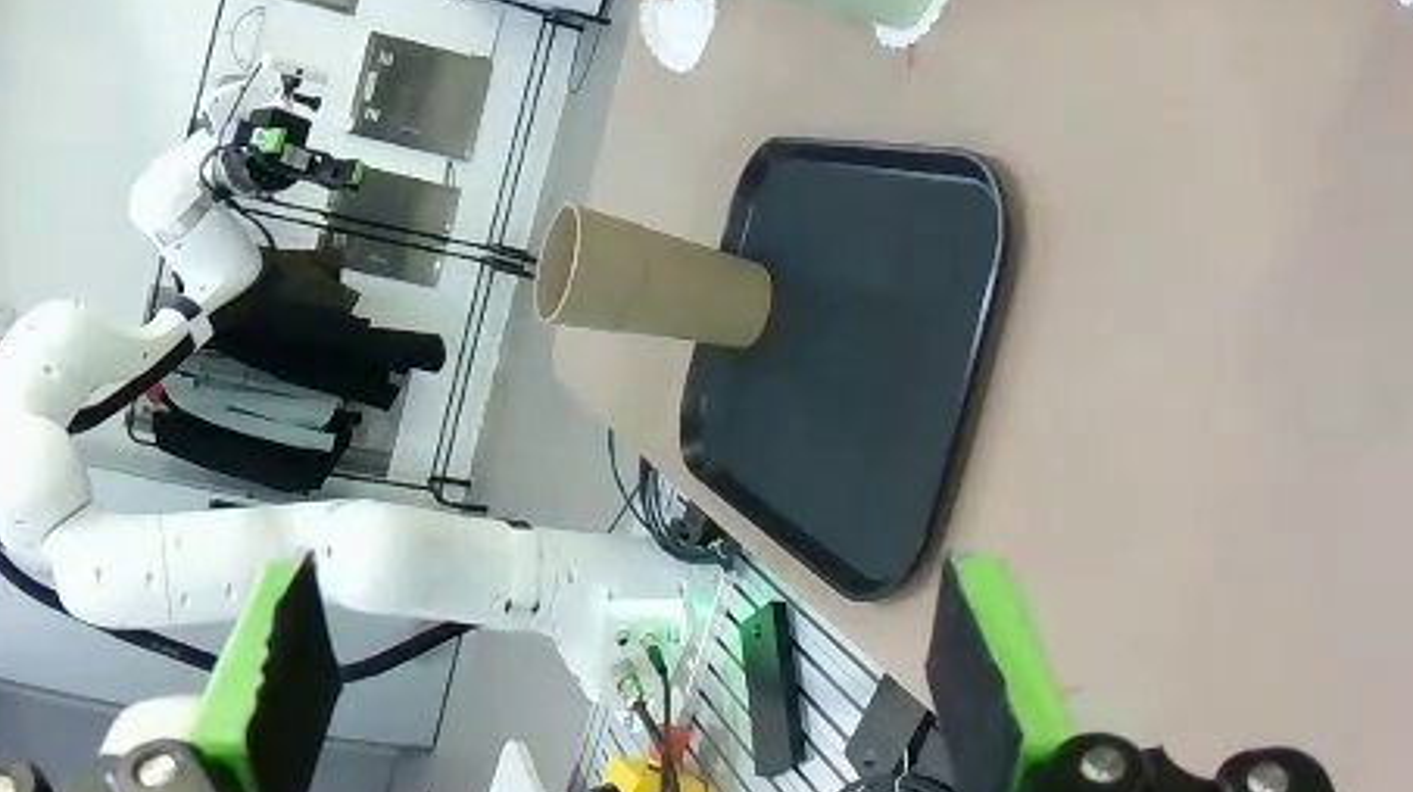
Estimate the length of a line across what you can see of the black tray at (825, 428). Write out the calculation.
Physical size ≈ 26.5 cm
Opposite edges: (793, 554), (889, 147)
Size in the image = √((889 − 793)² + (554 − 147)²) = 418 px
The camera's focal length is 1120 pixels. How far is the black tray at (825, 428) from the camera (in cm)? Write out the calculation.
Distance from the camera = focal length × physical size / size in the image = 1120 × 26.5 / 418 = 71.0 cm
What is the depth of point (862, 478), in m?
0.65
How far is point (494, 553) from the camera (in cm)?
106.7
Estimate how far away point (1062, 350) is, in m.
0.51
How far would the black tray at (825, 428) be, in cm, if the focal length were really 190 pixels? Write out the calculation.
Distance from the camera = focal length × physical size / size in the image = 190 × 26.5 / 418 = 12.0 cm
